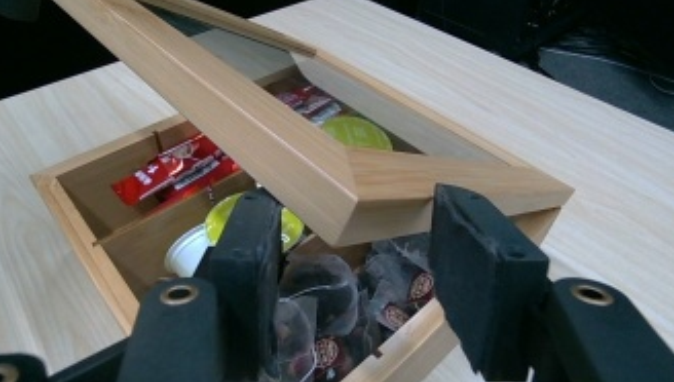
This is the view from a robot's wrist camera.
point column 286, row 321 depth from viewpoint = 21.2 centimetres
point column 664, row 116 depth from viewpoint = 165.6 centimetres
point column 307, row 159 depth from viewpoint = 8.9 centimetres
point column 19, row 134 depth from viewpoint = 40.5 centimetres
